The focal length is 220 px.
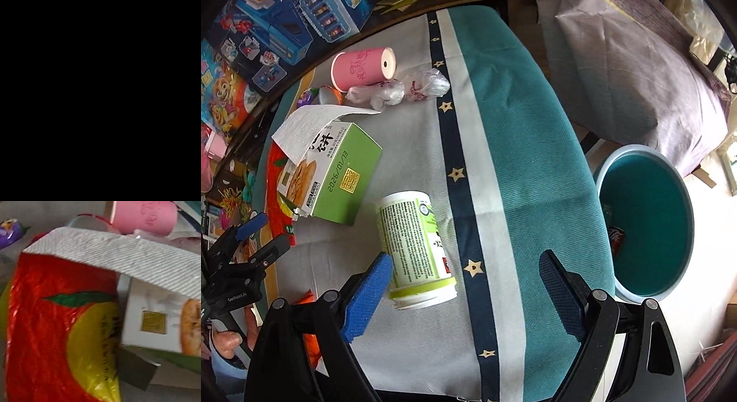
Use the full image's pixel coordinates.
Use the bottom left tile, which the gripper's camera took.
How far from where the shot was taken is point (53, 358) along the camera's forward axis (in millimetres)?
132

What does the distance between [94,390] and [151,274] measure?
8.4 cm

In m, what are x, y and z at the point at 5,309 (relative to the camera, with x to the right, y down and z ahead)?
(-0.069, 0.003, 0.149)

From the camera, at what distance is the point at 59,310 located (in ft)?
0.47

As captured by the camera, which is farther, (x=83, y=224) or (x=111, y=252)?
(x=83, y=224)

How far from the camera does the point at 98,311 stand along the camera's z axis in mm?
149

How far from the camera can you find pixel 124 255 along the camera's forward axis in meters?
0.16

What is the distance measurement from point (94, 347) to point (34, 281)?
6.3 cm

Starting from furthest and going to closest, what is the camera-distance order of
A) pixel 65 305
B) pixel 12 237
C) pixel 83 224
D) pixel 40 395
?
pixel 12 237, pixel 83 224, pixel 65 305, pixel 40 395

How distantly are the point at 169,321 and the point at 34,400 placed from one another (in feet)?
0.32

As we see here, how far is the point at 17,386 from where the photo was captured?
125 millimetres

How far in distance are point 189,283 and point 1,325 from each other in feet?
0.45

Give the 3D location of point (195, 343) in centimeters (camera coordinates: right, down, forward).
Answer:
(5.6, 2.4, 11.9)

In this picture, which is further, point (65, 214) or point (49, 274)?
point (65, 214)

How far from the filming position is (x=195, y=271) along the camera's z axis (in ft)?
0.50

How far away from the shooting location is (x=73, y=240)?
170 mm

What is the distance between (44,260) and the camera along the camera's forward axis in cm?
15.9
